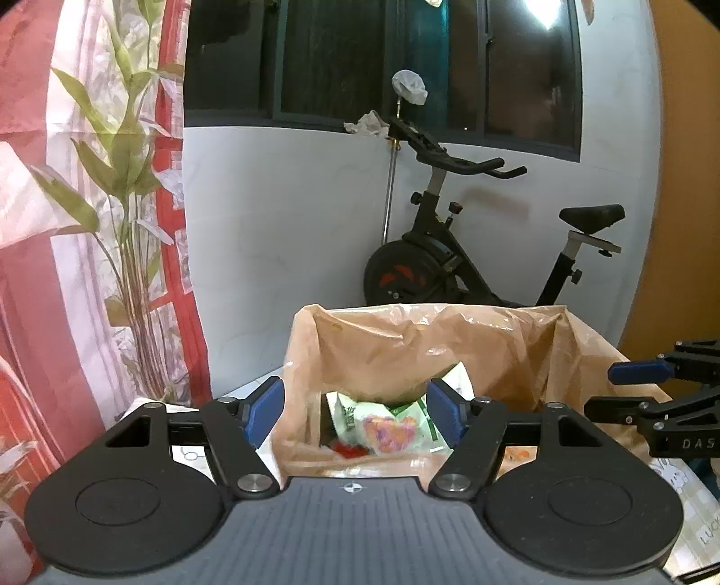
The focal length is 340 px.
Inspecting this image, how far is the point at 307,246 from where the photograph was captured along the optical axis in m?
1.327

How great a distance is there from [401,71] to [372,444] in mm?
1719

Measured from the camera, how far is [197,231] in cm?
94.9

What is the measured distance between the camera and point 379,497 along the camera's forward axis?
0.057 metres

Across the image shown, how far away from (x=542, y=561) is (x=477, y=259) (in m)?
1.524

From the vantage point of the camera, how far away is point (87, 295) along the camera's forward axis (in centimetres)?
37.7

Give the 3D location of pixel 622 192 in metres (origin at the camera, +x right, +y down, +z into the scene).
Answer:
(1.017, -0.425, 0.916)

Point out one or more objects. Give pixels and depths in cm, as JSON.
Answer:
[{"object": "brown plastic bag", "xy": [450, 342], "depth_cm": 34.1}, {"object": "pale green packet", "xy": [383, 423], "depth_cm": 30.7}, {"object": "black exercise bike", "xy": [434, 227], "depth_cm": 126.9}]

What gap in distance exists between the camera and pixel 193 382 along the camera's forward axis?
71.3 cm

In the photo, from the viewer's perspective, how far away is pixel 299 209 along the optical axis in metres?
1.249

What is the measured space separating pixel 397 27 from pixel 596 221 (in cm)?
147.7

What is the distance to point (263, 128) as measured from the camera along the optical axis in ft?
3.353

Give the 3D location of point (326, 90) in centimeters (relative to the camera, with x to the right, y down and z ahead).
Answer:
(-12.3, -98.6, 132.0)

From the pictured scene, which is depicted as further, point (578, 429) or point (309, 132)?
point (309, 132)

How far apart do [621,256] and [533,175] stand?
48.4 centimetres

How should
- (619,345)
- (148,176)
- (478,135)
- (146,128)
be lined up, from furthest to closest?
(478,135) → (619,345) → (148,176) → (146,128)

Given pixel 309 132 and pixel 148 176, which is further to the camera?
pixel 309 132

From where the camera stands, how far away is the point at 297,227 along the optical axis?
1.260 metres
